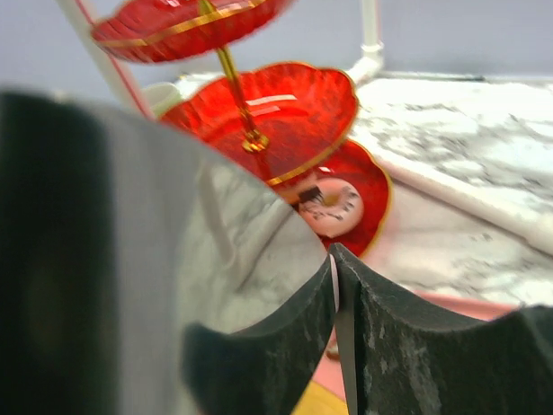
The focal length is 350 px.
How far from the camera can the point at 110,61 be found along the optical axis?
320mm

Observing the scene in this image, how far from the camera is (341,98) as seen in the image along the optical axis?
30.7cm

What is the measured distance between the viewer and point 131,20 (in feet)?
0.809

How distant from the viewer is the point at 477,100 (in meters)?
0.477

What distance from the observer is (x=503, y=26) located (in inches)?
18.61

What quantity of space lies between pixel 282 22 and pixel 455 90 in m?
0.323

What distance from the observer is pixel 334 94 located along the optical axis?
317 millimetres

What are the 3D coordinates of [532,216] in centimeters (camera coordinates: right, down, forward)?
(22.3, 0.7, 30.1)

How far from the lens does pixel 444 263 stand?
322 millimetres

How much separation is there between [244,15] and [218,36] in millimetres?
17

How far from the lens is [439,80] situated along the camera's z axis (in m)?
0.537

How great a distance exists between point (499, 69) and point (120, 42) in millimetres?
533

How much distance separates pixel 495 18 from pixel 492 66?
68mm

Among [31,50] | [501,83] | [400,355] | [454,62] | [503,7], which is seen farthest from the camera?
[31,50]

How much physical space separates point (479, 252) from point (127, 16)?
35.1 centimetres

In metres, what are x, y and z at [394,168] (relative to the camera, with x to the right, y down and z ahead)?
(0.133, -0.044, 0.396)

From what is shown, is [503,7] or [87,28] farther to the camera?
[503,7]

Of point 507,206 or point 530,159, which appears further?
point 530,159

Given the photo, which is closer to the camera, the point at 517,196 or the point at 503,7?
the point at 517,196

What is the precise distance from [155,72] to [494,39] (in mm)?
657

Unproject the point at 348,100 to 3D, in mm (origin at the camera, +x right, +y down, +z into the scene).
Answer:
(61, -91, 297)

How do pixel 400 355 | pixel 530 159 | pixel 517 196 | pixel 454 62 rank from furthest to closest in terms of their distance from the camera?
pixel 454 62 → pixel 530 159 → pixel 517 196 → pixel 400 355

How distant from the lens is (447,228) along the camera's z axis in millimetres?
347
